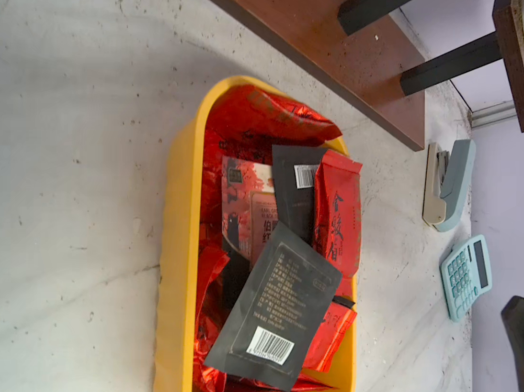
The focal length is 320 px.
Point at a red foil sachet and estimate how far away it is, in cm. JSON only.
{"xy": [336, 239], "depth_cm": 24.3}
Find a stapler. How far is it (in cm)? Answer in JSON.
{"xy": [448, 175], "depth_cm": 54.8}
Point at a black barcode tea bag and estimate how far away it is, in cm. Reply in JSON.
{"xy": [263, 343], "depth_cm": 20.1}
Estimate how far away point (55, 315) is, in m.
0.187
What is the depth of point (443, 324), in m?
0.603
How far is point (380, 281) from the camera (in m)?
0.444
